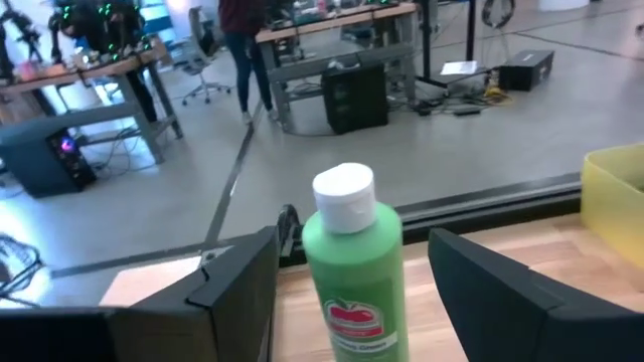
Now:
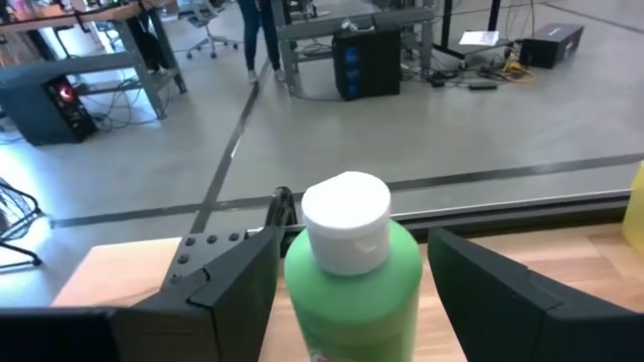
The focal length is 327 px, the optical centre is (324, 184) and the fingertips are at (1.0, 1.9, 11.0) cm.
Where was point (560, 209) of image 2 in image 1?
[528, 204]
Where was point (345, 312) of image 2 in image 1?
[346, 259]
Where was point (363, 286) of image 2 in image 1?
[358, 240]
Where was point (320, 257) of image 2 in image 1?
[327, 221]
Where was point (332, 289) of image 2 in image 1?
[336, 243]
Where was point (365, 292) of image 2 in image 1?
[359, 244]
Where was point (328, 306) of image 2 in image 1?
[334, 256]
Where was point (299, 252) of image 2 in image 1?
[314, 228]
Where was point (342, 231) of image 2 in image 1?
[340, 197]
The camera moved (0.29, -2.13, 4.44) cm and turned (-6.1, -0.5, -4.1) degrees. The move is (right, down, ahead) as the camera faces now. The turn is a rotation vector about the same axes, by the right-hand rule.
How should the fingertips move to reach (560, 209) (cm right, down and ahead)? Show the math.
Match in image 1: (528, 204)
Lens distortion: small
Without the rotation = (528, 204) rotated by (6.1, 0.5, 4.1) degrees = (531, 184)
Disparity in x = 531 - 560 = -29 px
Pixels from centre = 531 - 324 = 207 px
Depth = (focal length · move right - pixels from centre · move ahead) / disparity = (327 · 0.29 - 207 · 4.44) / (-29) = (94.83 - 919.08) / (-29) = -824.25 / (-29) = 28.4 cm
Right of the camera ≈ 20.8 cm
Down from the camera ≈ 2.2 cm
Offset = (right, down, depth) - fingertips = (20.8, 2.2, 28.4) - (1.0, 1.9, 11.0) = (19.8, 0.3, 17.4) cm
Would the fingertips close on that exact spot? no
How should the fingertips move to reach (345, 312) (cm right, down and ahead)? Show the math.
Match in image 1: (346, 259)
Lens distortion: small
Without the rotation = (346, 259) rotated by (6.1, 0.5, 4.1) degrees = (344, 225)
Disparity in y = 225 - 312 = -87 px
Pixels from centre = 225 - 184 = 41 px
Depth = (focal length · move down - pixels from centre · move ahead) / disparity = (327 · (-2.13) - 41 · 4.44) / (-87) = (-696.51 - 182.04) / (-87) = -878.55 / (-87) = 10.1 cm
Right of the camera = (x - centre x) · depth / focal length = (345 - 324) · 10.1 / 327 = 0.6 cm
Down from the camera = (y - centre y) · depth / focal length = (312 - 184) · 10.1 / 327 = 4.0 cm
Offset = (right, down, depth) - fingertips = (0.6, 4.0, 10.1) - (1.0, 1.9, 11.0) = (-0.4, 2.1, -0.9) cm
Would the fingertips close on that exact spot? maybe
